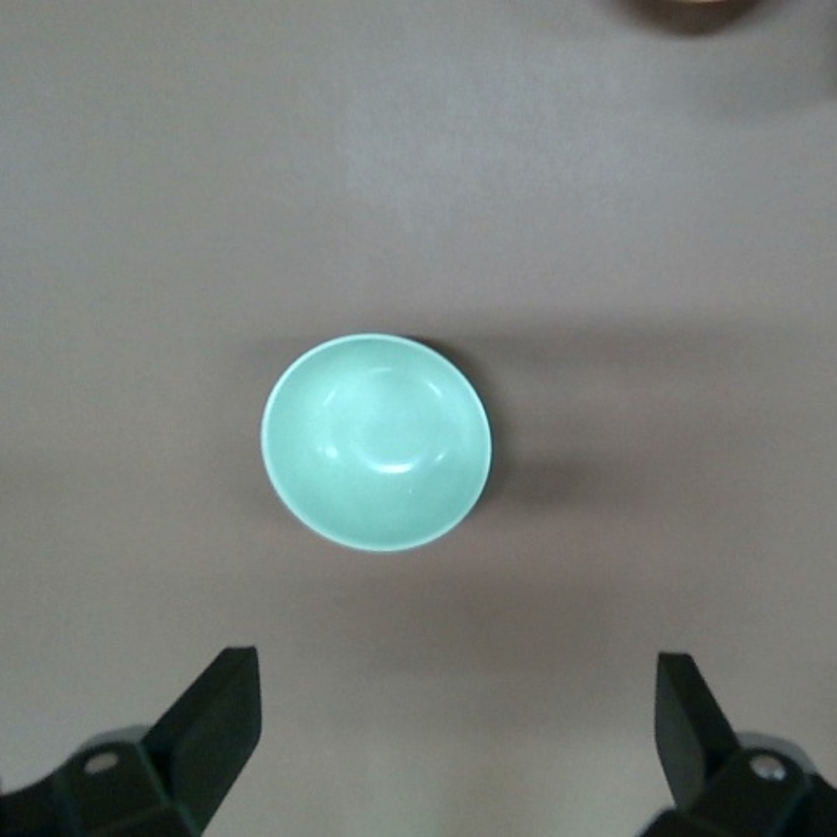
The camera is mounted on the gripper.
Input: can u tell if the green bowl at (374, 435) is left or right of gripper
Output: Left
Input: find the forward offset of the green bowl at (374, 435) from the fingertips along the approach axis
Output: 0.283m
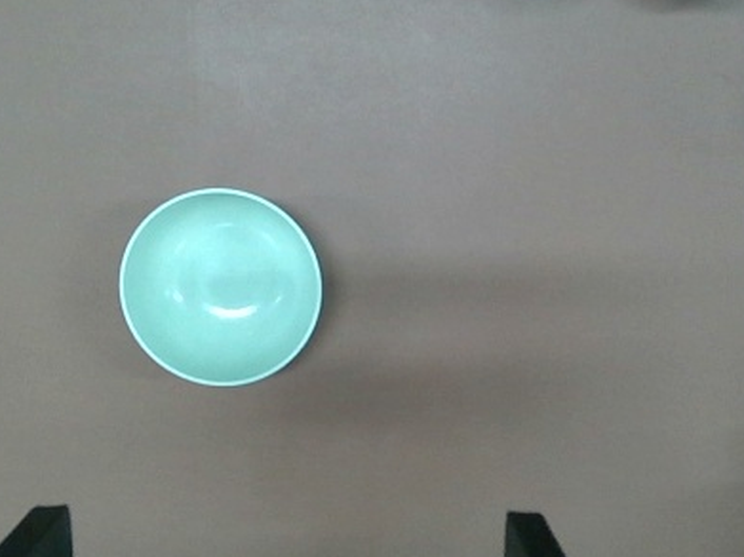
Input: can u tell if the green bowl at (217, 274) is left or right of gripper
Output: Left
Input: find the forward offset of the green bowl at (217, 274) from the fingertips along the approach axis
Output: 0.376m
